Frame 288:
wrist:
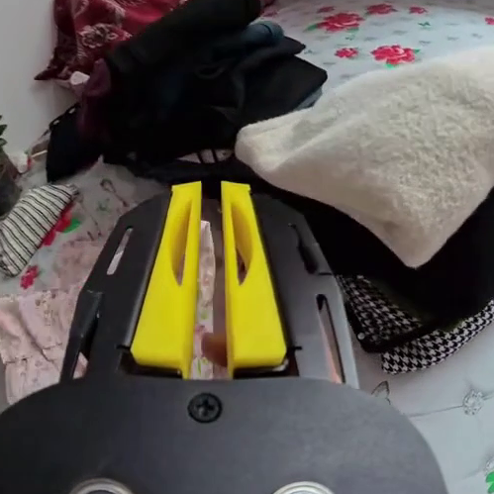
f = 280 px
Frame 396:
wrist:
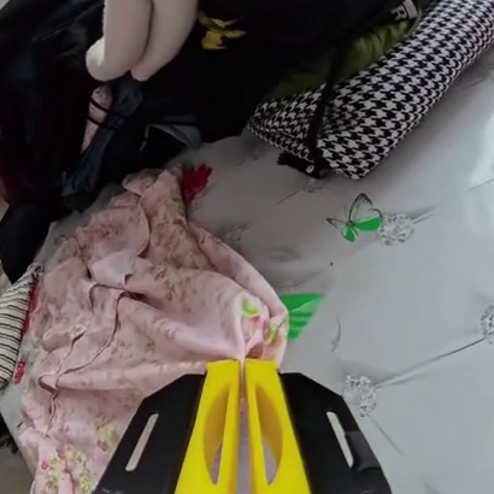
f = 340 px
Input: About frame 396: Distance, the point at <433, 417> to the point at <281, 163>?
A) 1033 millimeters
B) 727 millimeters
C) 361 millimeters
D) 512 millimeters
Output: C)
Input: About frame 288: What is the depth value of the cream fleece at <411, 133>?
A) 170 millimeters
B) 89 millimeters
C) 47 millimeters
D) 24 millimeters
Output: A)
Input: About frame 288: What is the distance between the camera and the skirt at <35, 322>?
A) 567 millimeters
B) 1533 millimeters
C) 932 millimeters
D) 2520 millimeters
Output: A)
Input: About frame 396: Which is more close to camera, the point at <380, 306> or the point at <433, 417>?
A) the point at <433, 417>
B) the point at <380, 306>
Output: A)
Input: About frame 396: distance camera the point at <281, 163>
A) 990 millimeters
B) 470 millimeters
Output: B)
